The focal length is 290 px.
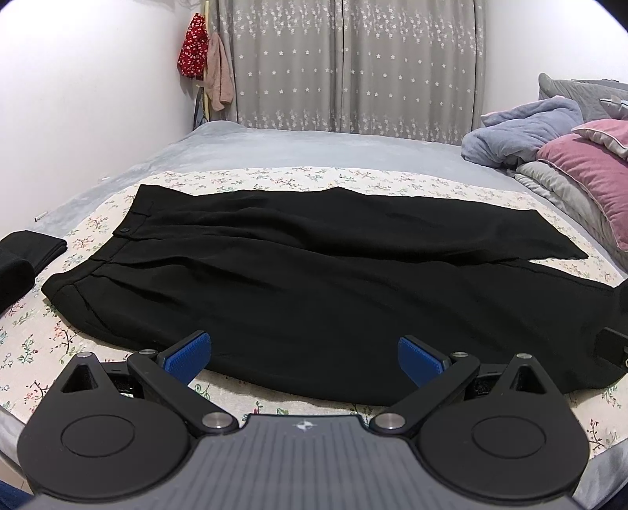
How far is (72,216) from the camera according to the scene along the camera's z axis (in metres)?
0.471

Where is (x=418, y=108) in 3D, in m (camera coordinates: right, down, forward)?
(0.864, -1.224, 1.894)

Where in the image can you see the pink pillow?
(596, 172)

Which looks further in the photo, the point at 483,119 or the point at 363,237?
the point at 483,119

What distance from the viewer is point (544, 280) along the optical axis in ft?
1.006

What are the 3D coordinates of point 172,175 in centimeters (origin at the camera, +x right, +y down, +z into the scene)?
(-35.2, -23.2, 67.0)

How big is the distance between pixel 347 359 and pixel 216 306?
136 mm

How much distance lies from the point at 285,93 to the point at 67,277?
2145 millimetres

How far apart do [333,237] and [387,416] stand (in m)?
0.312

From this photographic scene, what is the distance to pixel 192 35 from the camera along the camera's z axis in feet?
5.118

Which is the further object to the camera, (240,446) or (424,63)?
(424,63)

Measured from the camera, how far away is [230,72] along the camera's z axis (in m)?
1.875

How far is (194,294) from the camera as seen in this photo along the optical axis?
0.288m

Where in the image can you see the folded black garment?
[28, 255]

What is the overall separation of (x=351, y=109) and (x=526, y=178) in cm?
158.3

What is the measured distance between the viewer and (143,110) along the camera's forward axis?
1471 mm

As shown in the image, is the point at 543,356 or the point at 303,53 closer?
the point at 543,356

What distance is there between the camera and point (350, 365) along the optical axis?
0.724 feet

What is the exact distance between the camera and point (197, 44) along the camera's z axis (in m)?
1.620
